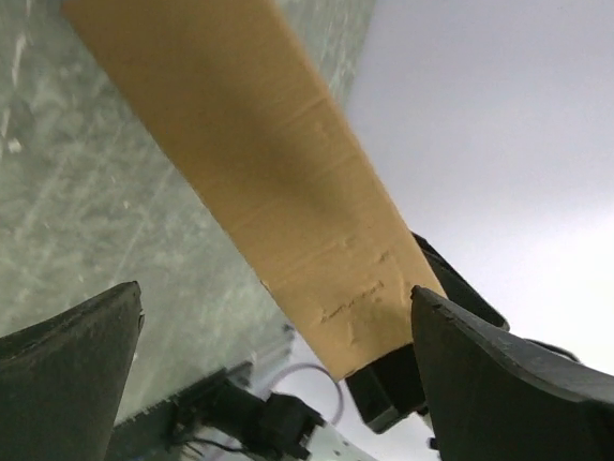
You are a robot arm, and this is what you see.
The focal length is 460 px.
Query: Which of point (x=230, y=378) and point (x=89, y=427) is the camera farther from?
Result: point (x=230, y=378)
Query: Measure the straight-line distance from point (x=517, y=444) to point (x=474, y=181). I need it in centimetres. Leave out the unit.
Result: 77.0
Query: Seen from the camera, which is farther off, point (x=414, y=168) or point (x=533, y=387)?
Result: point (x=414, y=168)
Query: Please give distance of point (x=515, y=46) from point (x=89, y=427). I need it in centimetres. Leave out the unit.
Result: 85.2
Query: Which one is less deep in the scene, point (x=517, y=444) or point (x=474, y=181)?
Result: point (x=517, y=444)
